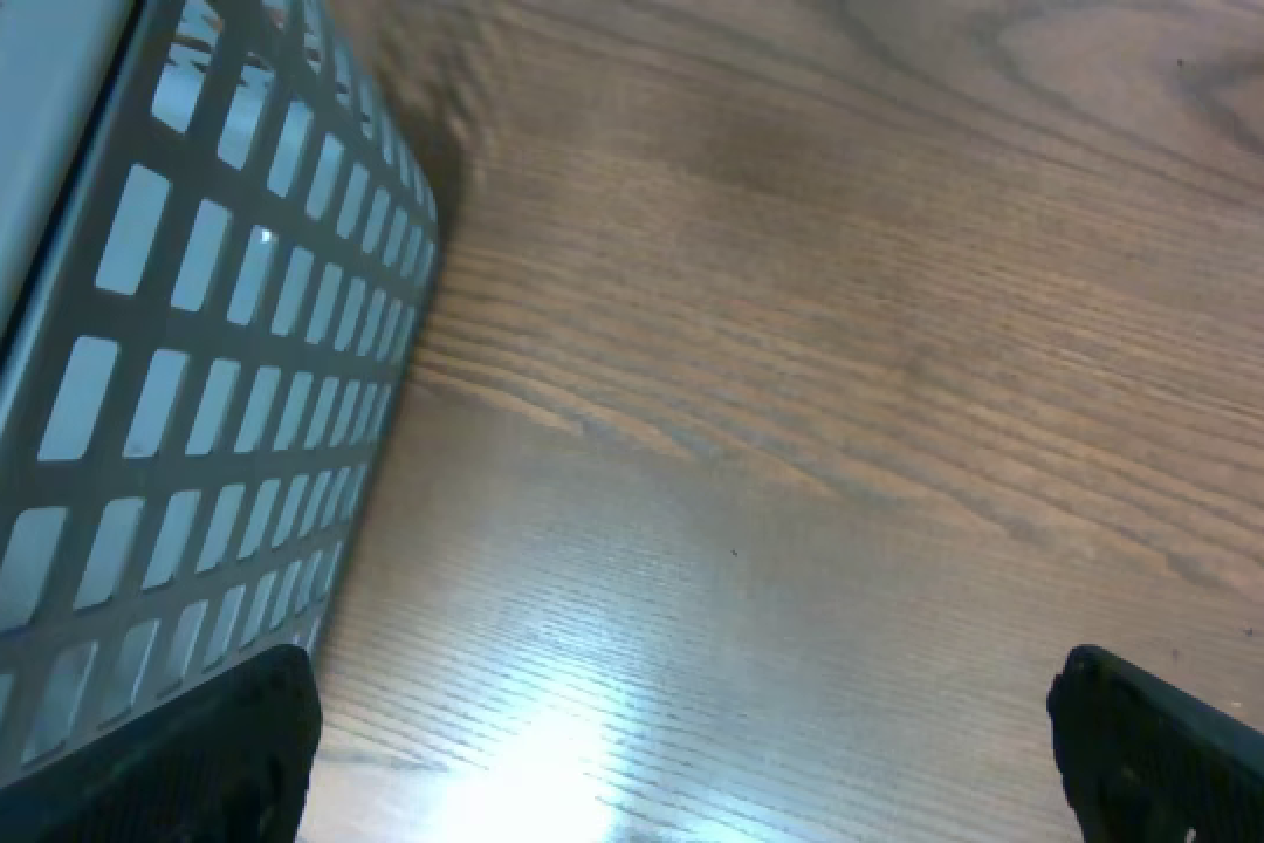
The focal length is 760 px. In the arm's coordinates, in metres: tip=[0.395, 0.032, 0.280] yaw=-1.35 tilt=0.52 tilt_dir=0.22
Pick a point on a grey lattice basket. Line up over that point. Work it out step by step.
Grey lattice basket: pixel (181, 211)
Where the gripper would land: (673, 527)
Error right in the image ~ -0.111 m
Error up in the image ~ 0.085 m
Image right, in the arm's axes = (cos(yaw), sin(yaw)) = (cos(-1.35), sin(-1.35)) = (0.219, -0.976)
Image up, in the arm's axes = (-sin(yaw), cos(yaw)) = (0.976, 0.219)
Move = error right * image right + error up * image up = -0.111 * (0.219, -0.976) + 0.085 * (0.976, 0.219) = (0.059, 0.127) m
Goal = tip + move = (0.395, 0.032) + (0.059, 0.127) = (0.454, 0.159) m
Distance to move = sqrt(0.059**2 + 0.127**2) = 0.140 m
Lined up to begin with (within 0.02 m)? 0.140 >= 0.02, so no
